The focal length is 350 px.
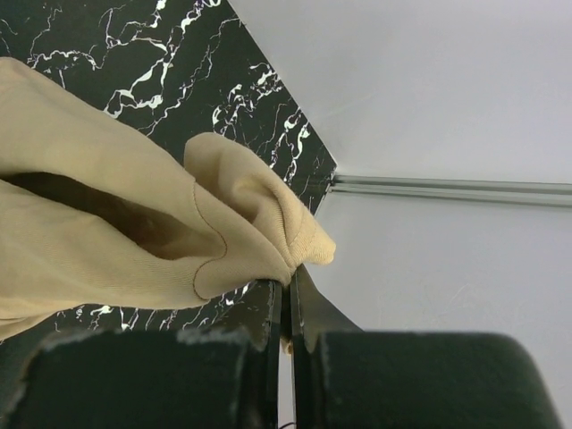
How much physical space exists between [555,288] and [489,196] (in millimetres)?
165

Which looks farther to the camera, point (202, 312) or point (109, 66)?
point (202, 312)

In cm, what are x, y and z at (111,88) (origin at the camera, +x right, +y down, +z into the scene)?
(-19.1, -13.9, 37.2)

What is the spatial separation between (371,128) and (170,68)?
1.060ft

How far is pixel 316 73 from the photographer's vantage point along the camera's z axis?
1.725 ft

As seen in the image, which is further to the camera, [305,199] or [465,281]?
[305,199]

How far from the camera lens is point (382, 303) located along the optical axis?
0.579 meters

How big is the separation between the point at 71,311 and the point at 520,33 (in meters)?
0.547

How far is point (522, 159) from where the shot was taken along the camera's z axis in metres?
0.494

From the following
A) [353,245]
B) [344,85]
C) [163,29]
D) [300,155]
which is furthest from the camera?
[353,245]

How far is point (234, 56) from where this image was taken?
49.1 cm

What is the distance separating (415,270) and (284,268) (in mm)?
514

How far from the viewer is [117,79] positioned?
1.232 feet

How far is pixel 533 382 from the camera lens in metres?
0.031

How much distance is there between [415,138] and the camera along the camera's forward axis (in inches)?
21.86

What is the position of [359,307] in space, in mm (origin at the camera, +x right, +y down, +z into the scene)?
(119, 150, 595)

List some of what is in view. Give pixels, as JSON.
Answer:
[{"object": "tan t-shirt", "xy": [108, 231]}]

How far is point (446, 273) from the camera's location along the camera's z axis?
0.550 m
